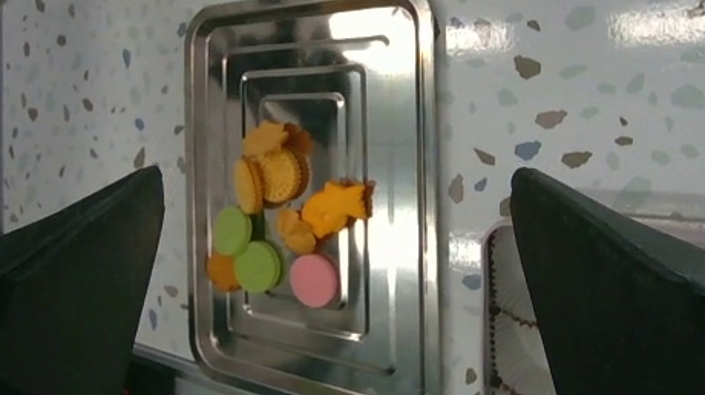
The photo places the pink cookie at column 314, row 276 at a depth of 496 millimeters.
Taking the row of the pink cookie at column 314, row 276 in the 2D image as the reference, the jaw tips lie above it.
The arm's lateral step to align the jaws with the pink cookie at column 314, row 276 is 21 millimeters left.
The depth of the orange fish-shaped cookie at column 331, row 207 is 476 millimeters.
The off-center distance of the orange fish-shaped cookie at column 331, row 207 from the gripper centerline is 7 millimeters left.
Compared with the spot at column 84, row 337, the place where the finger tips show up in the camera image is higher.
